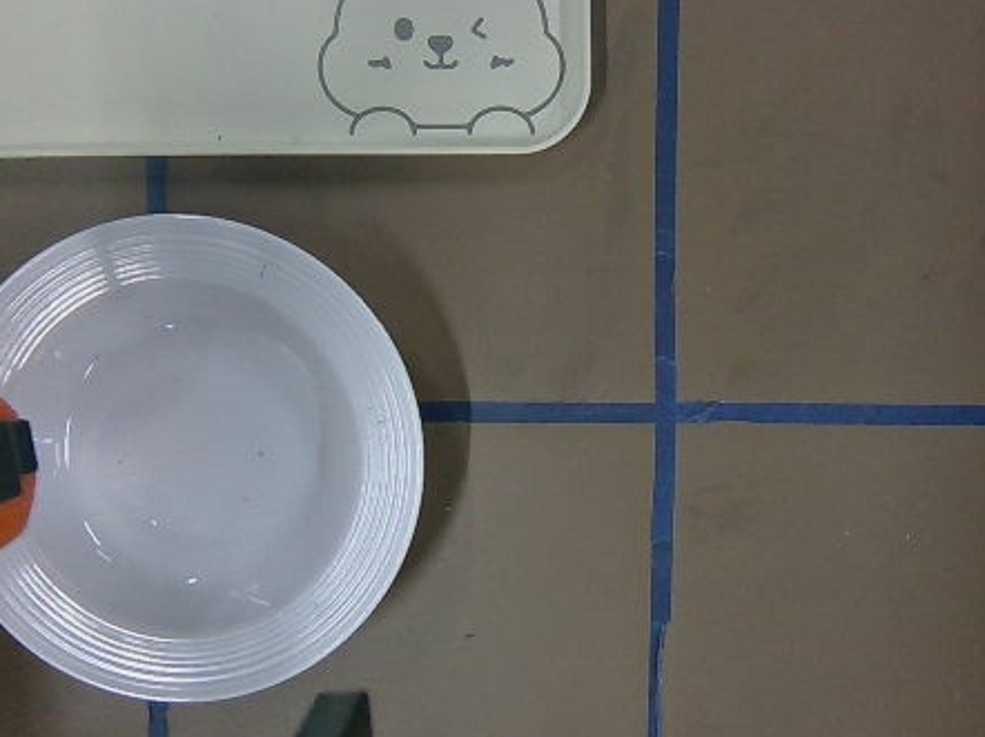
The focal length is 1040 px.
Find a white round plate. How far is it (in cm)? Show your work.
Position in the image: (215, 397)
Opposite edges: (168, 216), (211, 698)
Apparent size = √((211 − 168)² + (698 − 216)²) = 484 px
Actual size ≈ 22.2 cm
Depth = focal length × actual size / apparent size = 1040 × 22.2 / 484 = 47.7 cm
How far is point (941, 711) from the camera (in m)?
0.508
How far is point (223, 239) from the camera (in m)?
0.469
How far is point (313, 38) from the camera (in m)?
0.494
